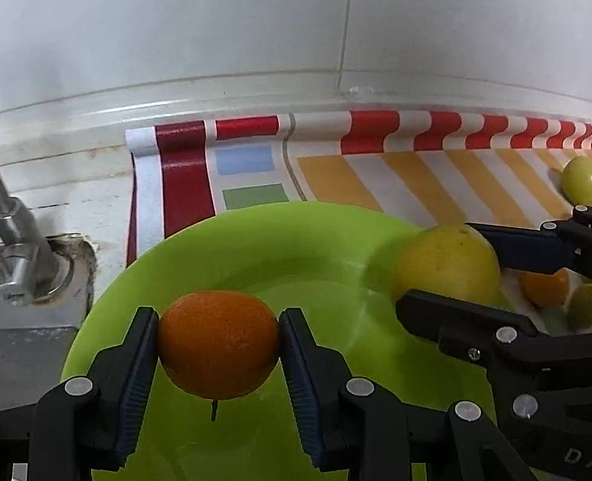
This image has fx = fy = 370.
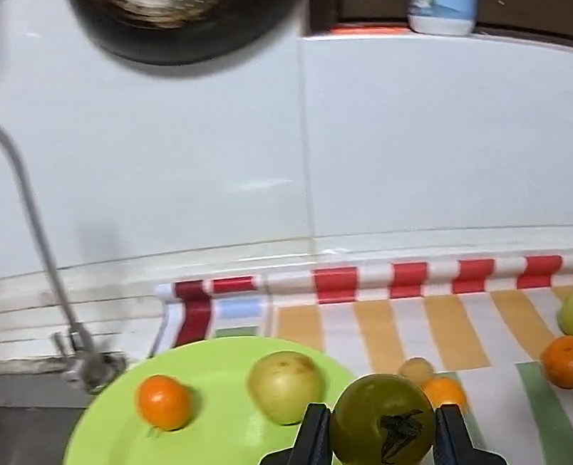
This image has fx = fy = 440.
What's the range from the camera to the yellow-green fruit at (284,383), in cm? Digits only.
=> 26.4
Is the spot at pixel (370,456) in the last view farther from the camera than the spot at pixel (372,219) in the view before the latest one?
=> no
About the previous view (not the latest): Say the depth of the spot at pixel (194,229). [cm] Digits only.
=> 18.7
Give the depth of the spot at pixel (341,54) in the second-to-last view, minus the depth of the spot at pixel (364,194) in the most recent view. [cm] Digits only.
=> -15.3
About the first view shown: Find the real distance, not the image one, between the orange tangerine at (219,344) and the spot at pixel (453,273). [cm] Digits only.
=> 9.0
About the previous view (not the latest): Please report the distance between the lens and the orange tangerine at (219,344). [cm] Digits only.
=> 10.0
